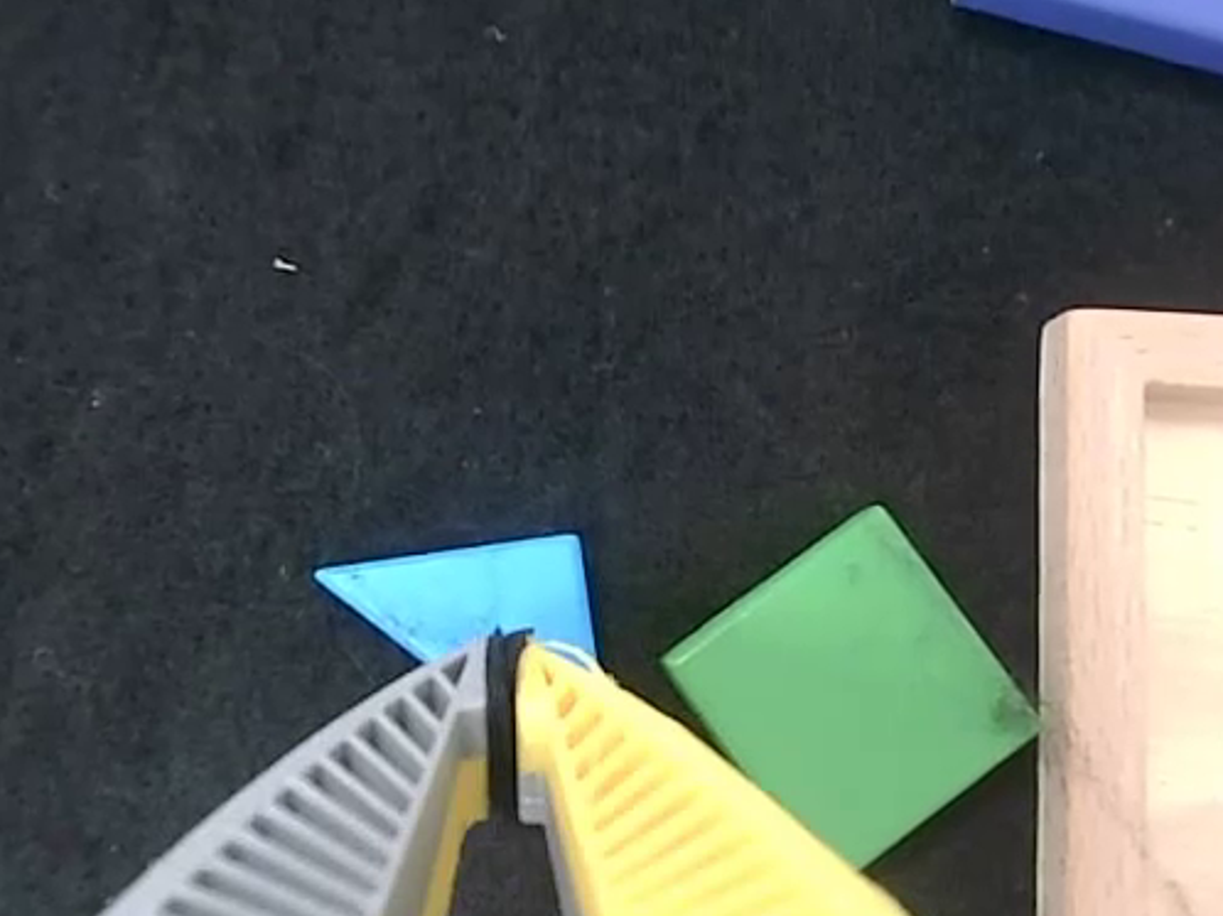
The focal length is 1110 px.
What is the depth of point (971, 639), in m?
0.142
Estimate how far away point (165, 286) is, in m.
0.153
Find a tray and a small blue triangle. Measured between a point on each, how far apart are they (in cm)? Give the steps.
Tray: pixel (1091, 664), depth ≈ 14.5 cm
Small blue triangle: pixel (475, 595), depth ≈ 14.1 cm
Difference in the image plane ≈ 8.0 cm
Depth difference = 14.5 − 14.1 = 0.4 cm
Total distance = √(difference in the image plane² + depth difference²) = √(8.0² + 0.4²) = 8.0 cm
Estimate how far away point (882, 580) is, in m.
0.142
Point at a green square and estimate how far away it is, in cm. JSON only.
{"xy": [848, 683], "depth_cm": 14.0}
